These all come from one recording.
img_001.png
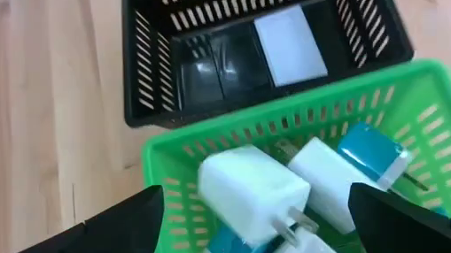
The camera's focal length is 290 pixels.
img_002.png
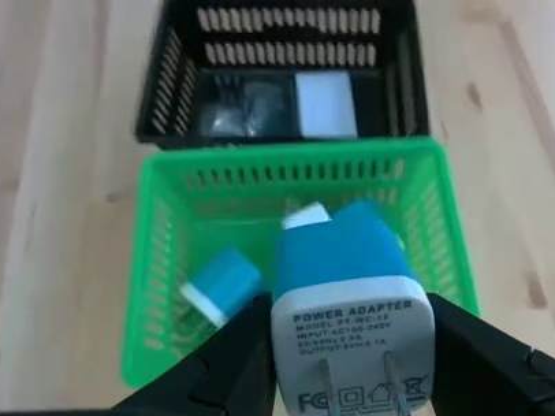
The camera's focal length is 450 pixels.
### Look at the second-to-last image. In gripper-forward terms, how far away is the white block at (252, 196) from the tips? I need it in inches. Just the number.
1.4

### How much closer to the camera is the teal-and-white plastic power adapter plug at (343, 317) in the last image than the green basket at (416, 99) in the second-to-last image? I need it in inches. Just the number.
2.3

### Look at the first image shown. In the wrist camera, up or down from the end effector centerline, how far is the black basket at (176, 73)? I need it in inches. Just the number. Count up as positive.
+1.3

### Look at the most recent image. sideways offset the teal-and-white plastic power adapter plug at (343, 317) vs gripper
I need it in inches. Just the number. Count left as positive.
+0.2

